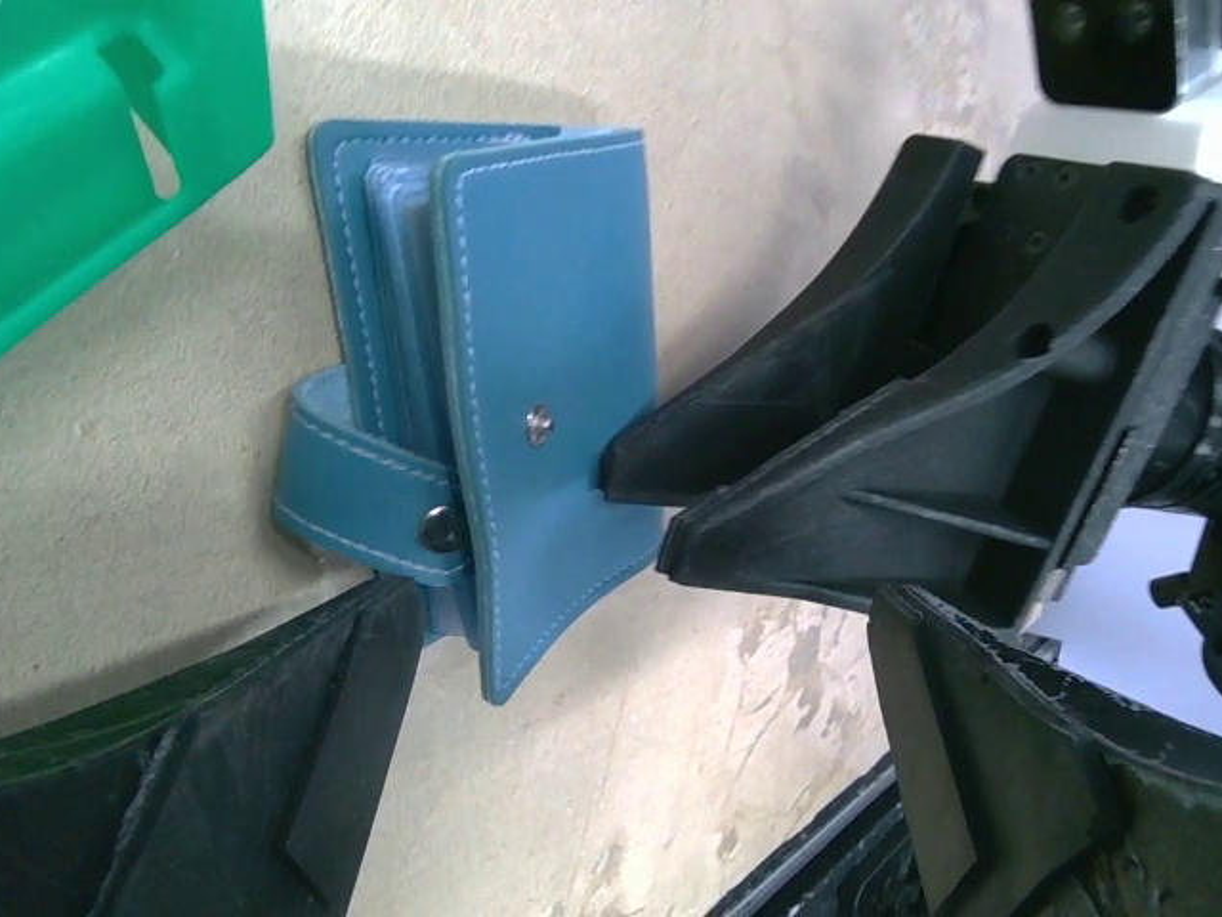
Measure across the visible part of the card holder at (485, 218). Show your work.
Physical size ≈ 10.1 cm
Edges: (464, 636), (475, 124)
Size in the image = √((475 − 464)² + (636 − 124)²) = 512 px
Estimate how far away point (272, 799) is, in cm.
9.4
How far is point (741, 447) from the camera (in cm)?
19.8
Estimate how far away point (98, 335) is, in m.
0.120
